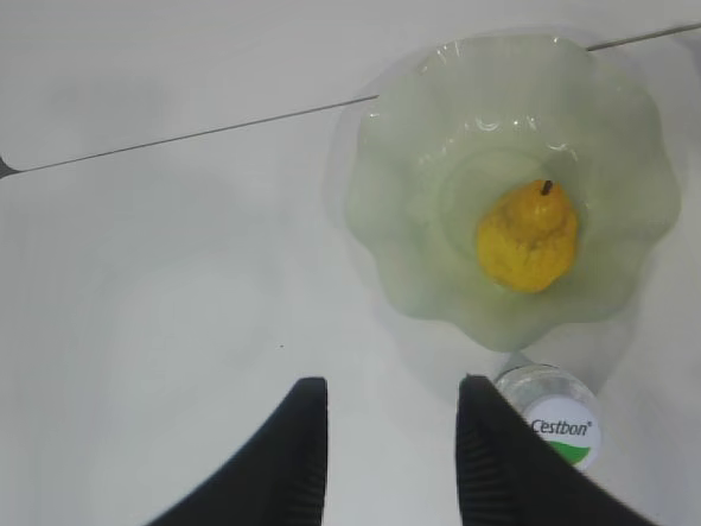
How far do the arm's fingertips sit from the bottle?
Around 14.2 cm
